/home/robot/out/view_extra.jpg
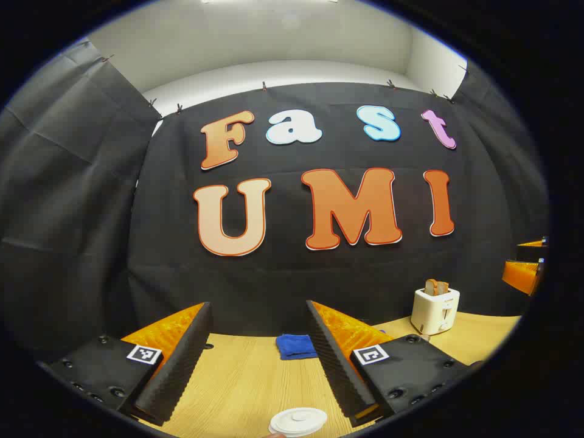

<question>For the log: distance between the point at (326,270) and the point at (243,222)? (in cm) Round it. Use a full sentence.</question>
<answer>As the crow flies, the point at (326,270) to the point at (243,222) is 37 cm.</answer>
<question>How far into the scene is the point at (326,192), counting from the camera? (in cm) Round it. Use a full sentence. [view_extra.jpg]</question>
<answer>Along the camera's viewing axis, the point at (326,192) is 71 cm out.</answer>
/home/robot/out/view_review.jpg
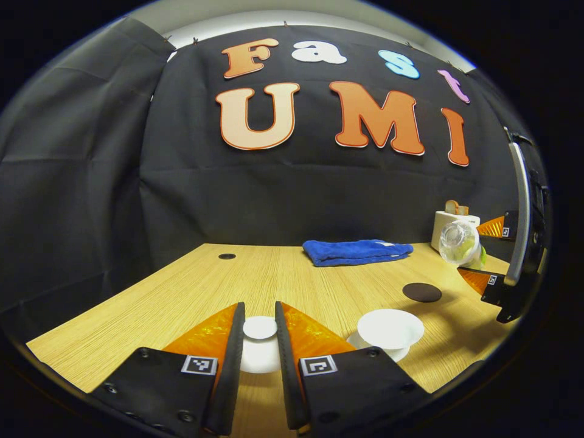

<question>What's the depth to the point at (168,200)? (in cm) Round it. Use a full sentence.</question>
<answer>From the lens, the point at (168,200) is about 63 cm away.</answer>
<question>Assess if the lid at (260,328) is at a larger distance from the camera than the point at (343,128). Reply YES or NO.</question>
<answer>NO</answer>
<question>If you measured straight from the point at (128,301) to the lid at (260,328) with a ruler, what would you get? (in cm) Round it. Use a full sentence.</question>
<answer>The distance of the point at (128,301) from the lid at (260,328) is about 34 cm.</answer>
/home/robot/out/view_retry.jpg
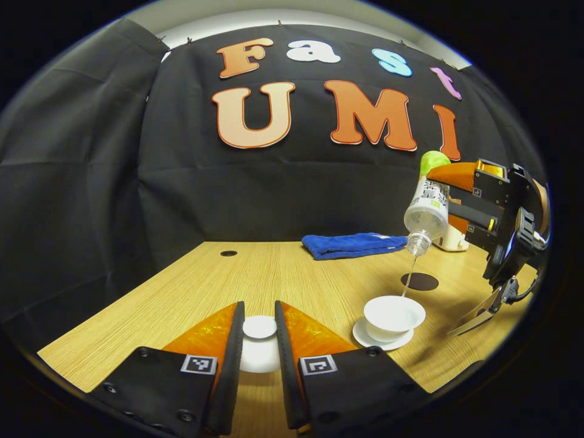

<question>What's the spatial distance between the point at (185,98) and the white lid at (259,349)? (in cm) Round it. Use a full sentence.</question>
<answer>The distance of the point at (185,98) from the white lid at (259,349) is about 91 cm.</answer>
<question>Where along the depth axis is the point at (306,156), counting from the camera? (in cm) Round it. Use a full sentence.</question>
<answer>From the viewpoint of this photo, the point at (306,156) is 68 cm away.</answer>
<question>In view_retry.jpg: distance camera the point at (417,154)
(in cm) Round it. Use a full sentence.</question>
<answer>The range from the camera to the point at (417,154) is 64 cm.</answer>
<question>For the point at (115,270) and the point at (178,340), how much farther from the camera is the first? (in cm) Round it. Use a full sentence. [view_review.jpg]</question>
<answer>From the viewpoint, the point at (115,270) is farther than the point at (178,340) by approximately 35 cm.</answer>
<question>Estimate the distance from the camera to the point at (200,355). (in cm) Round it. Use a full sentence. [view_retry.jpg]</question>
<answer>The distance from the camera to the point at (200,355) is 6 cm.</answer>
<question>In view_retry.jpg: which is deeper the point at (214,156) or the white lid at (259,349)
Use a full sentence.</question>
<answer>Given the point at (214,156) and the white lid at (259,349), the farther one from the lens is the point at (214,156).</answer>
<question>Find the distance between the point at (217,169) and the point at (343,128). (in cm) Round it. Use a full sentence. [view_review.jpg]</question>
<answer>In the real scene, the point at (217,169) and the point at (343,128) are separated by 50 cm, point to point.</answer>
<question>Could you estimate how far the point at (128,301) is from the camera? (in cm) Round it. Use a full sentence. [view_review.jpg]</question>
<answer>The depth of the point at (128,301) is 24 cm.</answer>
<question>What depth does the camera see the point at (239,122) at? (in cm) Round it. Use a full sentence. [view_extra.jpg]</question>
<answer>The point at (239,122) is at a depth of 78 cm.</answer>
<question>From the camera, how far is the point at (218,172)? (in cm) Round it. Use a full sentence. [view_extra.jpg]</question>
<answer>The picture puts the point at (218,172) at a depth of 74 cm.</answer>
